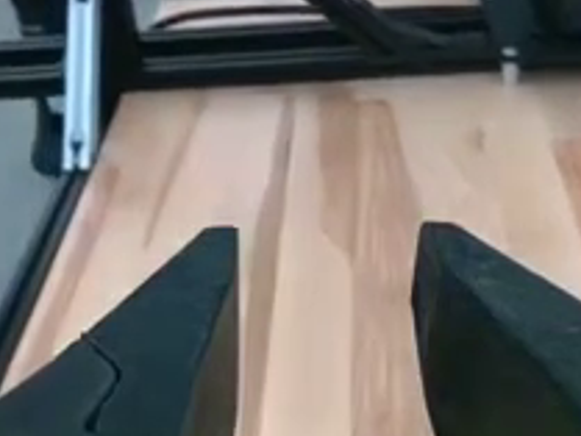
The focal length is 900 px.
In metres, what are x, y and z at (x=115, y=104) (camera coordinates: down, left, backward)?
(-0.093, 0.142, -0.722)

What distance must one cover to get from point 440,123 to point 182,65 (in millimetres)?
220

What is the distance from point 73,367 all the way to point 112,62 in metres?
0.673

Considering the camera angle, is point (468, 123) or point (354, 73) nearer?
point (468, 123)

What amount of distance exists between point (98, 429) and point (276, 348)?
1.427 feet

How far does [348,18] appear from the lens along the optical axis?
70.9cm

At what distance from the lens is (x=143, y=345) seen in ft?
0.241

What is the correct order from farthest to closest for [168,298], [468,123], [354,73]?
[354,73] → [468,123] → [168,298]

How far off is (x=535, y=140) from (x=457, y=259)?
553mm

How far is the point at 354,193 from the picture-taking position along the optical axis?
597mm

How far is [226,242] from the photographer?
10.2 cm

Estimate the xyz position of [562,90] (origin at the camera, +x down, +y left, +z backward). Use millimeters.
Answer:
(-96, -201, -673)

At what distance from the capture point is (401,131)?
64.9 centimetres

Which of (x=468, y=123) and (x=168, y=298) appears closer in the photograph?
(x=168, y=298)

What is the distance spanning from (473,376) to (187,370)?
0.101 ft

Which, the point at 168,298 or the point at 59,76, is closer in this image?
the point at 168,298

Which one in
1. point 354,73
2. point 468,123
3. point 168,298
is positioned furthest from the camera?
point 354,73

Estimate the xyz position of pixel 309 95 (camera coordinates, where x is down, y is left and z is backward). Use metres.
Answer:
(-0.096, -0.015, -0.701)

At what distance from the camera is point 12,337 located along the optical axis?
0.517 meters

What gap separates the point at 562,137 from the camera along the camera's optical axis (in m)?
0.624

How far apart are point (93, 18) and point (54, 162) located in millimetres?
113

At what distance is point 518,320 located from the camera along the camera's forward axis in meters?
0.081

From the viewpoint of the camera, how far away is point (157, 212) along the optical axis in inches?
23.60
